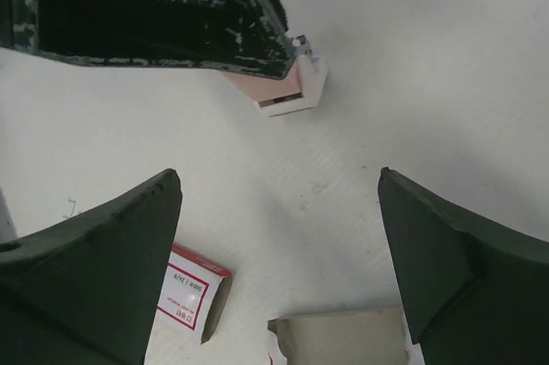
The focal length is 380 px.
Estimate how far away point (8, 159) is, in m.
0.33
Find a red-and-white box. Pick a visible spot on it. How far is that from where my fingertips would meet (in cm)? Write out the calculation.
Where the fingertips would meet: pixel (280, 178), depth ≈ 14.9 cm
Red-and-white box: pixel (196, 286), depth ≈ 21.0 cm
Forward = object depth - fingertip depth = 21.0 - 14.9 = 6.1 cm
Right of the fingertips ≈ -4.7 cm
Down from the fingertips ≈ 6.7 cm
Distance = √(forward² + right² + down²) = √(6.1² + (-4.7)² + 6.7²) = 10.2 cm
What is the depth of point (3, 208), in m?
0.31
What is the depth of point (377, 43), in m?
0.23
